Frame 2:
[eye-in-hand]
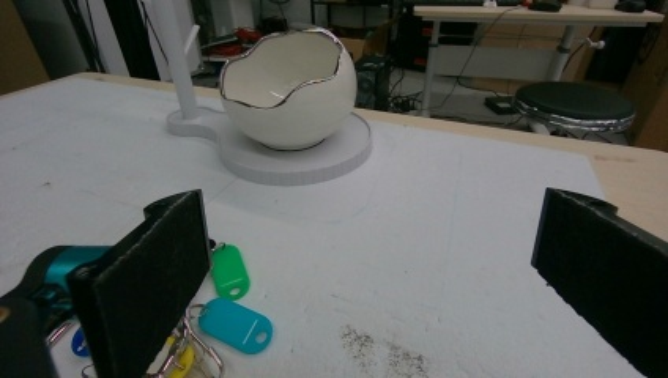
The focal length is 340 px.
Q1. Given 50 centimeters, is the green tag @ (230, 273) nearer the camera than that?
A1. yes

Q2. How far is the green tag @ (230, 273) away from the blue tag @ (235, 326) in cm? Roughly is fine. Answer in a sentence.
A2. The segment joining the green tag @ (230, 273) and the blue tag @ (235, 326) has a length of 4 centimeters.

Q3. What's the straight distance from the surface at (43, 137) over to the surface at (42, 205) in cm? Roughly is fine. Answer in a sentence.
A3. The real-world distance between the surface at (43, 137) and the surface at (42, 205) is approximately 16 centimeters.

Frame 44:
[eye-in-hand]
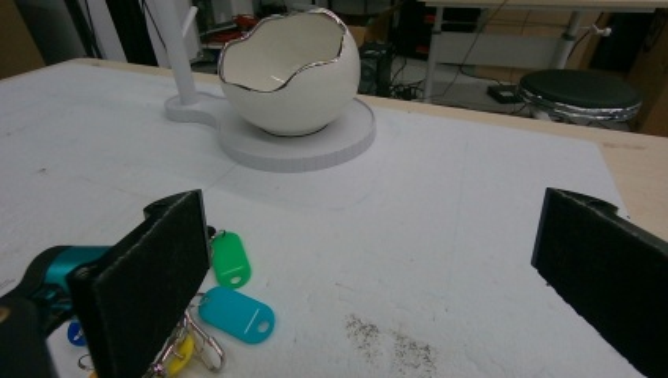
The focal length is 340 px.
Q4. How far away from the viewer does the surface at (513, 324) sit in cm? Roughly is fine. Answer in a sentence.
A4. From the viewpoint of this photo, the surface at (513, 324) is 19 centimeters away.

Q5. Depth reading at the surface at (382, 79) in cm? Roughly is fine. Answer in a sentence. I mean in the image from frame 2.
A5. The camera is separated from the surface at (382, 79) by 180 centimeters.

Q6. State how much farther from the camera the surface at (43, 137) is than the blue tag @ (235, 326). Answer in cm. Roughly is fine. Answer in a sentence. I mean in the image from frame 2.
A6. The distance from the camera to the surface at (43, 137) exceeds that to the blue tag @ (235, 326) by 22 centimeters.

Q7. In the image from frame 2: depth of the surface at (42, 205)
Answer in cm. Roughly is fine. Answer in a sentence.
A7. Measured from the camera, the surface at (42, 205) is 30 centimeters away.

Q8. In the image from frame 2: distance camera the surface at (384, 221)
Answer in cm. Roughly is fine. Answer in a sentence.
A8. The surface at (384, 221) is at a depth of 28 centimeters.

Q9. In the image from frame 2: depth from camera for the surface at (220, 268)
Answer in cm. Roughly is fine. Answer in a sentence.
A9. Looking through the camera, the surface at (220, 268) is about 23 centimeters away.

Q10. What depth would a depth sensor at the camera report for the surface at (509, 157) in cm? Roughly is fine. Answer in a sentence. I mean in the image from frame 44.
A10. The camera's distance to the surface at (509, 157) comes out to 33 centimeters.

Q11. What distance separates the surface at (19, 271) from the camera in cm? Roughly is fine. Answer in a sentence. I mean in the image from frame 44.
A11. The surface at (19, 271) appears at a camera distance of 22 centimeters.

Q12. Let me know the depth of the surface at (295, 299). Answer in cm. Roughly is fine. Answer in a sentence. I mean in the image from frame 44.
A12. In camera coordinates, the surface at (295, 299) has a depth of 20 centimeters.

